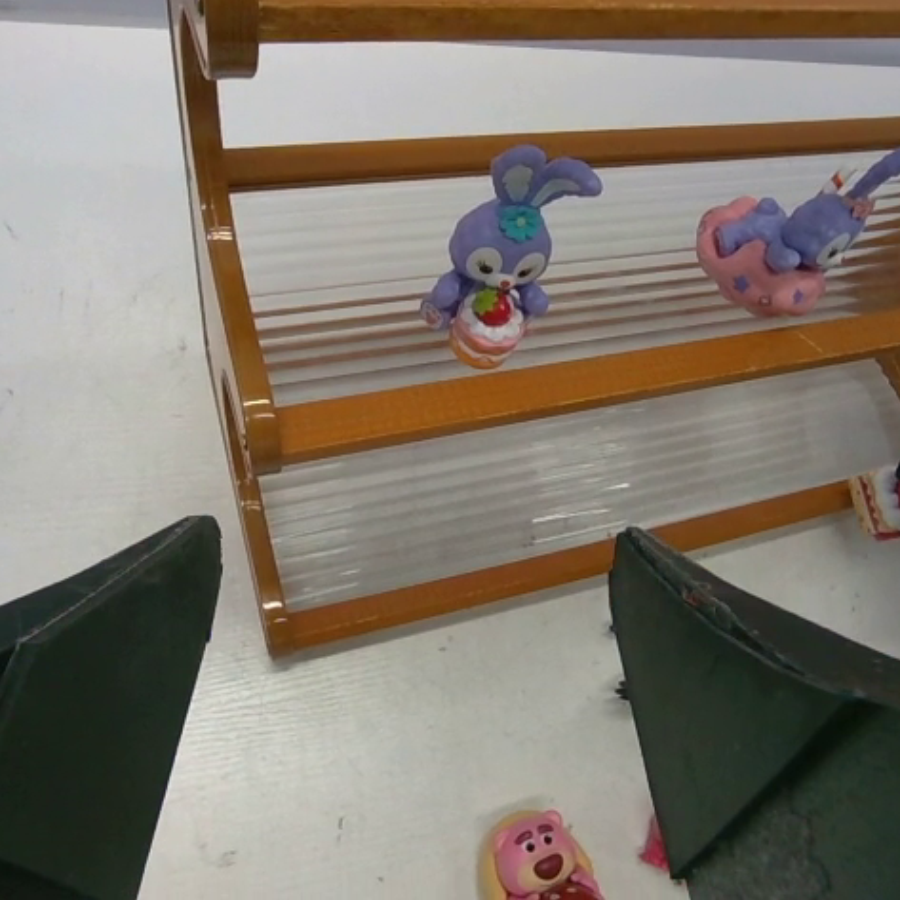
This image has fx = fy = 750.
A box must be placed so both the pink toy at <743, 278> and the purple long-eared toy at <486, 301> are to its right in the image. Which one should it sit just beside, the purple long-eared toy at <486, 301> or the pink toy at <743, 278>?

The purple long-eared toy

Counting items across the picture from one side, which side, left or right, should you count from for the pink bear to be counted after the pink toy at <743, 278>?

Right

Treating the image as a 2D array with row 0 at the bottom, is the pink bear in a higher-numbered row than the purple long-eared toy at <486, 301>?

No

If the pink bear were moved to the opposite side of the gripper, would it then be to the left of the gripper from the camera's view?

Yes

